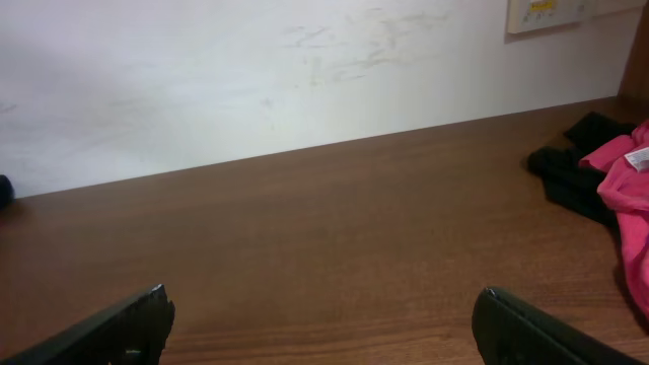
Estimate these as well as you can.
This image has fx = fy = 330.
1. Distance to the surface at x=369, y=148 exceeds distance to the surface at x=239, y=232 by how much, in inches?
approximately 5.8 in
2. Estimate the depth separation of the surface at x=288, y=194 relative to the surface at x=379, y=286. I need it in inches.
approximately 7.0 in
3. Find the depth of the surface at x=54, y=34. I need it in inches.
approximately 20.5 in
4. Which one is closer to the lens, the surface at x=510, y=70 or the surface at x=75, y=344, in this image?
the surface at x=75, y=344
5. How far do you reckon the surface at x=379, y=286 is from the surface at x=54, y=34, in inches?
approximately 24.5 in
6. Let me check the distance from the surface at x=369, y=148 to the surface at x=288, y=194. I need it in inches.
approximately 6.9 in
